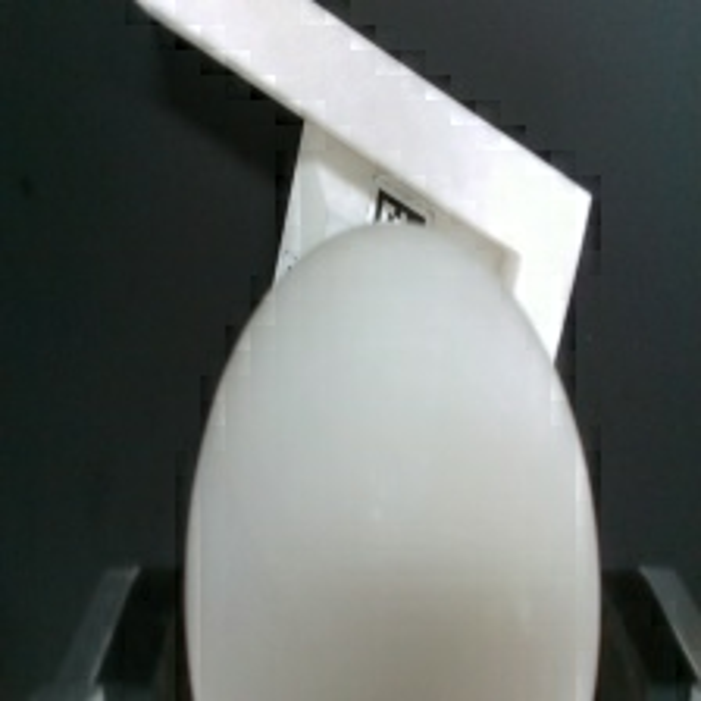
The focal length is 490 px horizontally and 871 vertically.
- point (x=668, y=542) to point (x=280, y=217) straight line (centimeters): 19.1
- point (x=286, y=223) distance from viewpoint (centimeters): 19.9
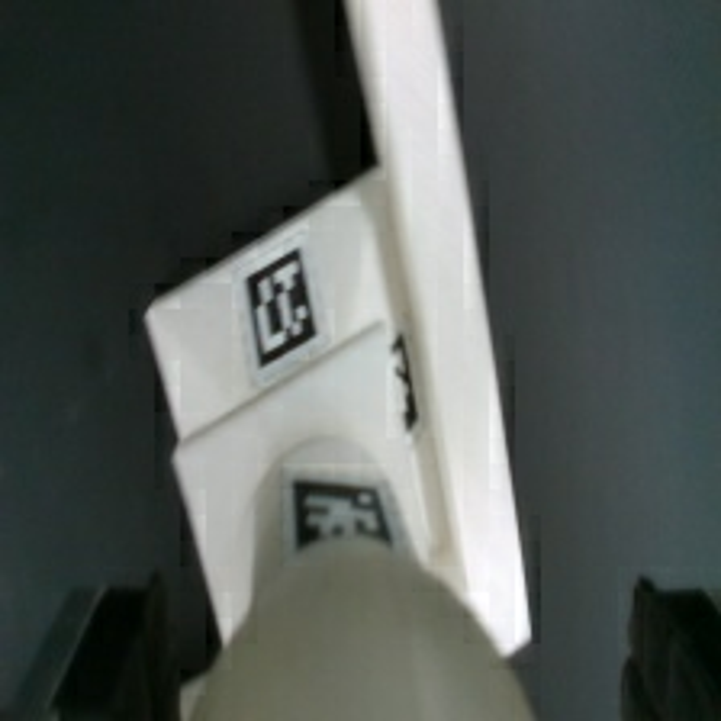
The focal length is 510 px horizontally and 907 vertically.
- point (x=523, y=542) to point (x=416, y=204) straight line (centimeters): 10.4
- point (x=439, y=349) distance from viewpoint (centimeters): 16.6
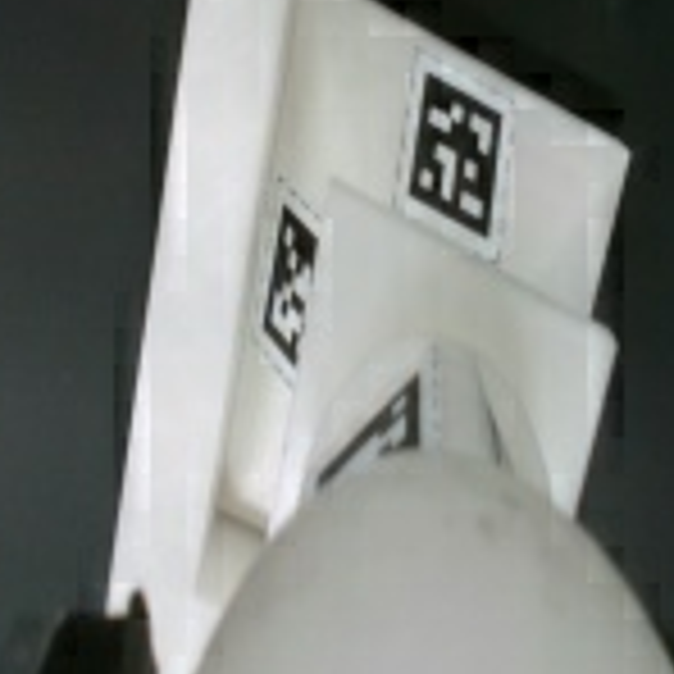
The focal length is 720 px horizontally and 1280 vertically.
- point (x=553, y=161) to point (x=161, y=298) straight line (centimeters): 9.7
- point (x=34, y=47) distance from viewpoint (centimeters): 19.0
